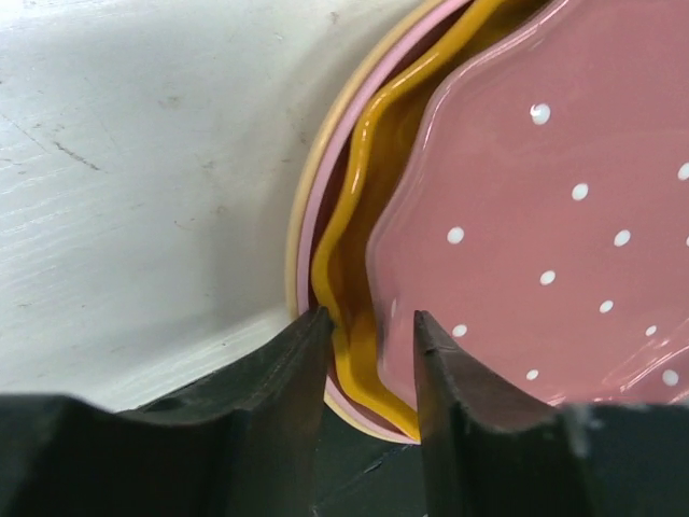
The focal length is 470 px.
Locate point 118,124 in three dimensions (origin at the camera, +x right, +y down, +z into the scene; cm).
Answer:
(-6.3, -3.7, 13.6)

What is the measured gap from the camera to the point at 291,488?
4.04 inches

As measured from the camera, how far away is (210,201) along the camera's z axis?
0.508 ft

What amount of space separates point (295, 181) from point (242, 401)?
3.98 inches

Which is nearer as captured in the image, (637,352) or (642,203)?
(642,203)

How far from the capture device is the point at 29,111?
126mm

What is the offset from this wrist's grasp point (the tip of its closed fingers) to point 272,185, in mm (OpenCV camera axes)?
(-32, -44, 13)

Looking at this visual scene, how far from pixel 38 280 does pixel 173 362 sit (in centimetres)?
5.0

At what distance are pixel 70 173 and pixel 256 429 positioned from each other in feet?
0.326

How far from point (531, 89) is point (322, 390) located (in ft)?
0.368

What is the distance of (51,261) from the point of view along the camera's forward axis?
0.464 feet

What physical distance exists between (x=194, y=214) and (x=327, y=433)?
0.122 m

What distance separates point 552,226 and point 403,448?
0.490 feet

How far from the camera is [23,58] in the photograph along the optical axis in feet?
0.398

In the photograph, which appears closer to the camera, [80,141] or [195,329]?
[80,141]

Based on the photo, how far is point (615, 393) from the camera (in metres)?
0.211

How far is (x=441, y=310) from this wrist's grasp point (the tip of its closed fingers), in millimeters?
32

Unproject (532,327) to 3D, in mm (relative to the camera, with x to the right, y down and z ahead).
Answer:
(76, 28, 182)

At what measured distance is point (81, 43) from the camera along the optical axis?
12.5 cm

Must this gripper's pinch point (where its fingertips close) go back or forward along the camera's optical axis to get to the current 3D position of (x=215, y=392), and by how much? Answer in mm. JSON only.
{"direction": "back", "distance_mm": 67}

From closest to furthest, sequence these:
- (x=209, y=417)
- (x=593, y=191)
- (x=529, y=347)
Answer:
(x=209, y=417)
(x=593, y=191)
(x=529, y=347)

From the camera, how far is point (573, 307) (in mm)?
181

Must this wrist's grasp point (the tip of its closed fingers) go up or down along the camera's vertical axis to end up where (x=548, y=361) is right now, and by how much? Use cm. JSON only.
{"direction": "down", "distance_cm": 2.6}

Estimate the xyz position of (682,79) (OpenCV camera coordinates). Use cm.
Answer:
(11.1, -5.9, 14.4)

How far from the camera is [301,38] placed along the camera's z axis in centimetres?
14.8

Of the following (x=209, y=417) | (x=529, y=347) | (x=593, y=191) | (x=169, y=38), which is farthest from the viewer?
(x=529, y=347)
